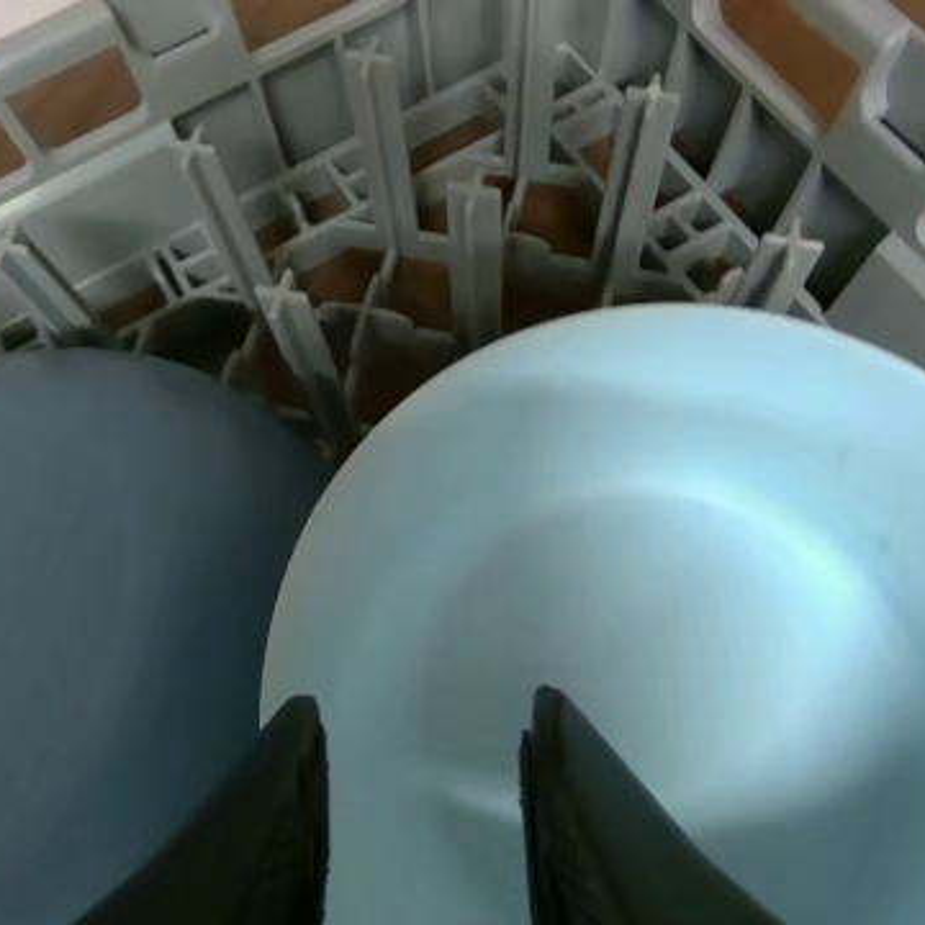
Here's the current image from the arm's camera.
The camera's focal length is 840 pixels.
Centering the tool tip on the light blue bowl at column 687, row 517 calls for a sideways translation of 1.8 in to the right.
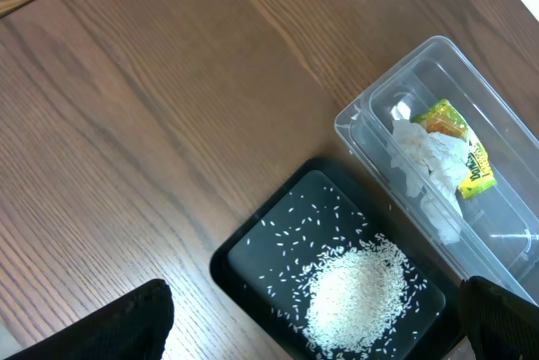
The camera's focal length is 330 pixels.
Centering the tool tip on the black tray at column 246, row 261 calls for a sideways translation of 3.2 in to the left.
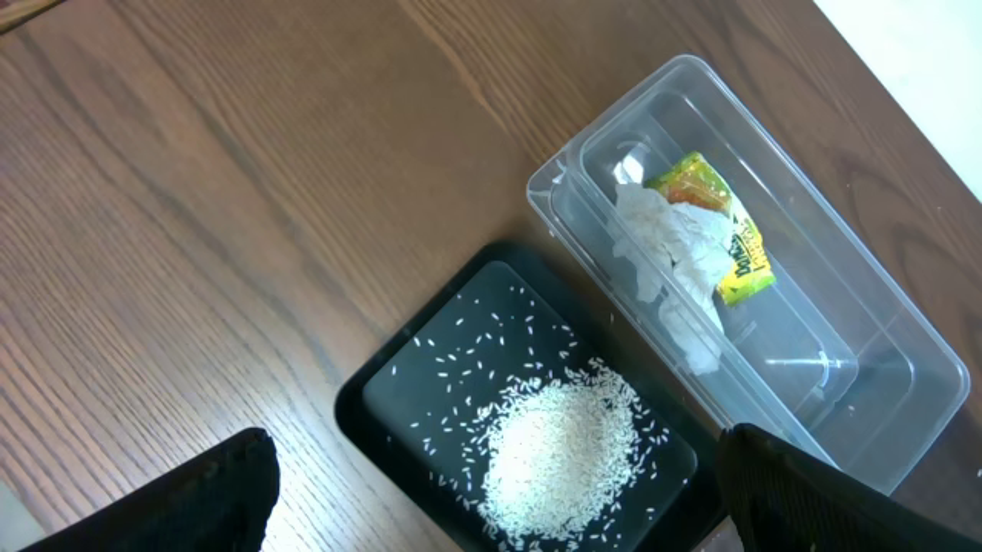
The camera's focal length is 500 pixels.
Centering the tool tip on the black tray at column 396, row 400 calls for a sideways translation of 3.0 in to the left.
